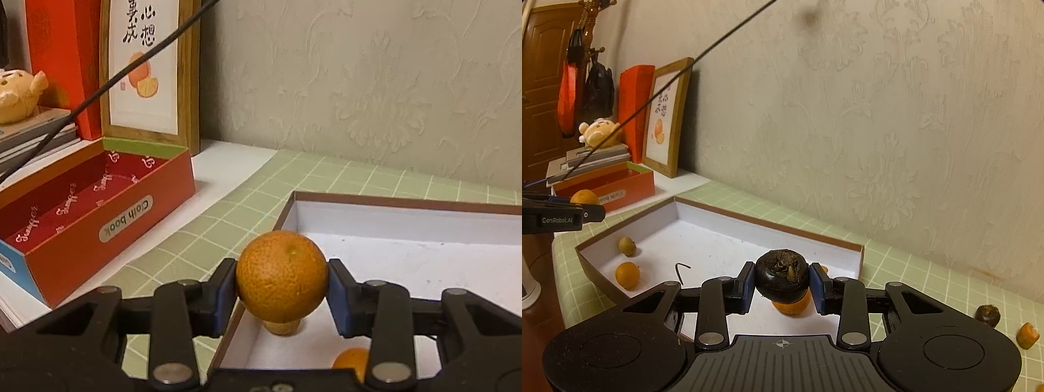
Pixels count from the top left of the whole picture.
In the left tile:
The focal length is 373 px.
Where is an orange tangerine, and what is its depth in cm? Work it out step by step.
Pixel: (281, 275)
Edges: (250, 313), (312, 241)
Size in pixels = √((312 − 250)² + (313 − 241)²) = 95 px
Actual size ≈ 3.7 cm
Depth = focal length × actual size ÷ size in pixels = 373 × 3.7 ÷ 95 = 14.5 cm
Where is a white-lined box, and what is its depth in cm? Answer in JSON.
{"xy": [442, 235], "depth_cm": 33.5}
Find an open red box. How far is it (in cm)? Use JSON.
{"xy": [93, 220], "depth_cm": 30.7}
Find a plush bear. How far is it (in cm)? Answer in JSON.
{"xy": [6, 95], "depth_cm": 56.9}
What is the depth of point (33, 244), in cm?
35.6
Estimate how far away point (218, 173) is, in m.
0.511
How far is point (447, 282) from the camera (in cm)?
28.7
